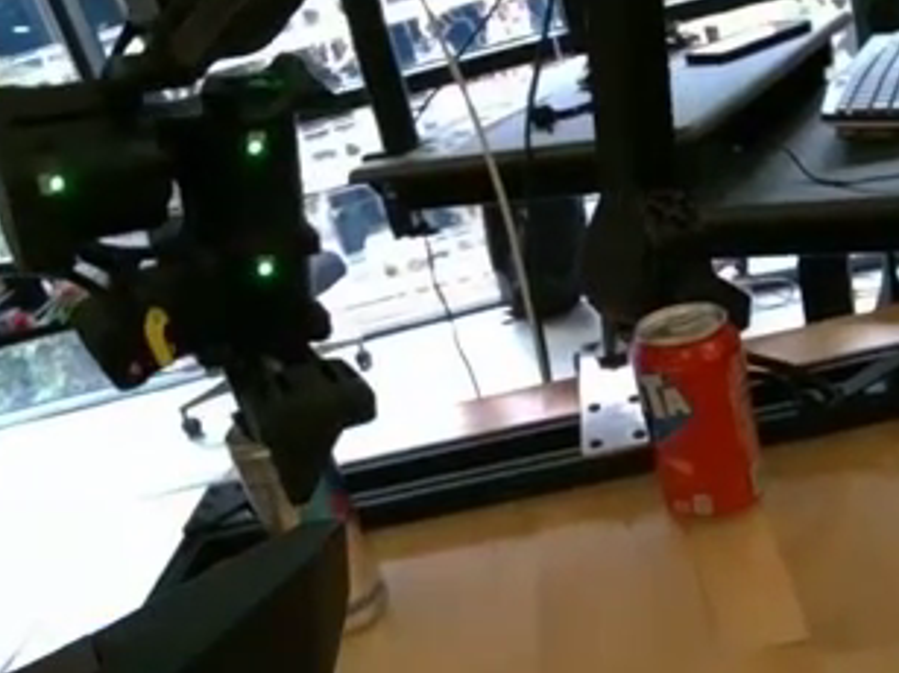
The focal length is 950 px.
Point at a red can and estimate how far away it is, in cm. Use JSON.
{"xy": [686, 343], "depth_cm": 52.4}
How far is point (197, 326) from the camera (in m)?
0.444
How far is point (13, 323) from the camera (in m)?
1.871
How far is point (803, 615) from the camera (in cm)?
48.4
